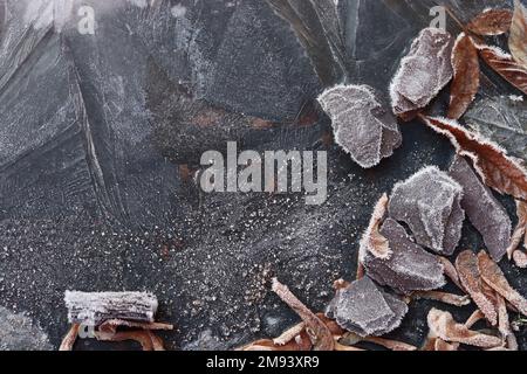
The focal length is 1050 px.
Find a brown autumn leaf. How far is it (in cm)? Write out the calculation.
Location: (464, 76)
Edges: (458, 118), (467, 35)
Size in pixels = √((467 - 458)² + (118 - 35)²) = 83 px
Real size ≈ 4.6 cm
Depth = focal length × real size / size in pixels = 1050 × 4.6 / 83 = 58.2 cm
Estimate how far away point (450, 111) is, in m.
0.576
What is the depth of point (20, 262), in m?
0.585
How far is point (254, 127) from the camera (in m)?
0.582
